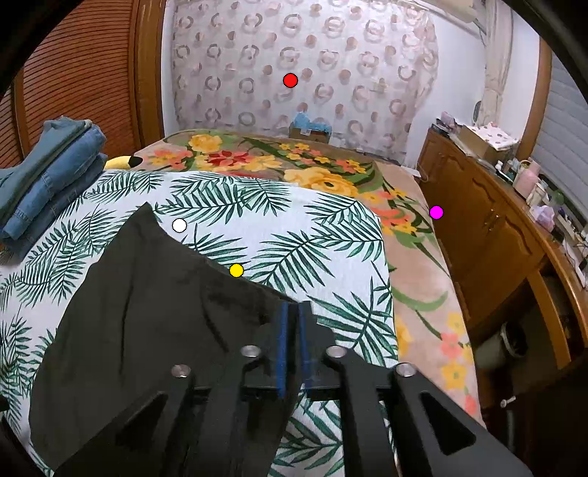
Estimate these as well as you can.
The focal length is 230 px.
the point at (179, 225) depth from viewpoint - 0.244 m
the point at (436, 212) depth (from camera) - 1.383 m
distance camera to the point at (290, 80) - 1.410 m
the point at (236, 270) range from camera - 0.210 m
